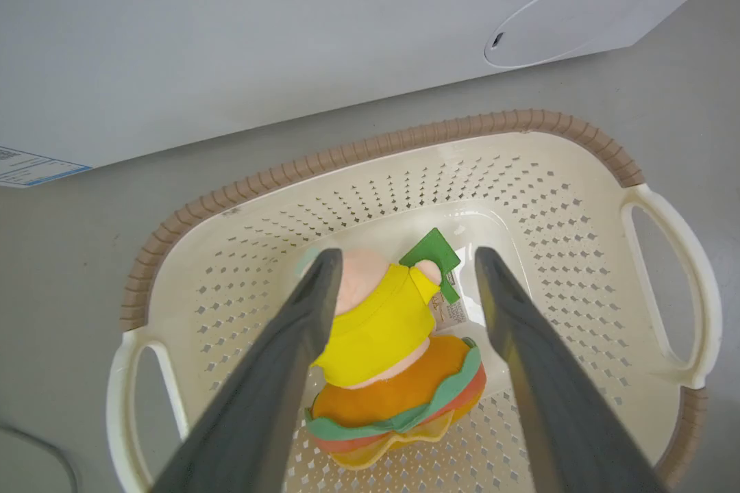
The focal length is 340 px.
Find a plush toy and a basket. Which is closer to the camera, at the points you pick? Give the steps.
Plush toy: pixel (404, 374), depth ≈ 23.6 cm
Basket: pixel (516, 179), depth ≈ 26.5 cm
Depths: 23.6 < 26.5
Closer: plush toy
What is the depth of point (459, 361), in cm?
24.2
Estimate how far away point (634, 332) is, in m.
0.218
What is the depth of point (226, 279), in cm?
24.5
